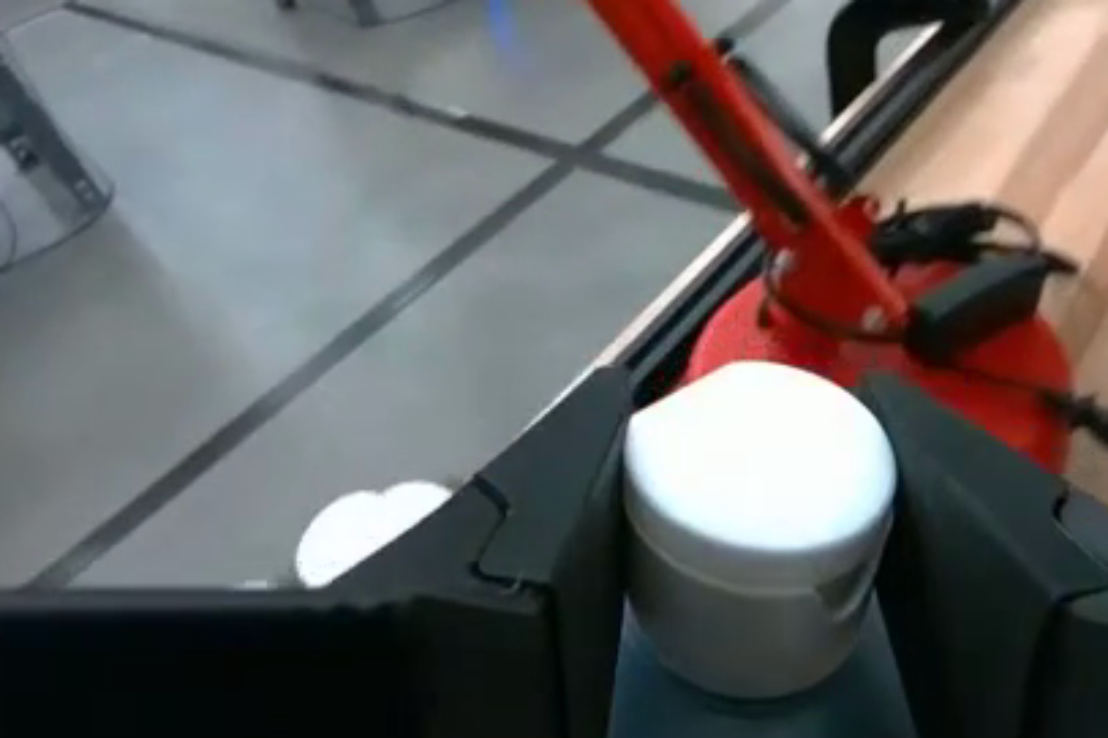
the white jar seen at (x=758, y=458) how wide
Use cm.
2.3 cm
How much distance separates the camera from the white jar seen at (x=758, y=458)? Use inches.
3.3 in
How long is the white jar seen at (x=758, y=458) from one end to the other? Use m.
0.033 m
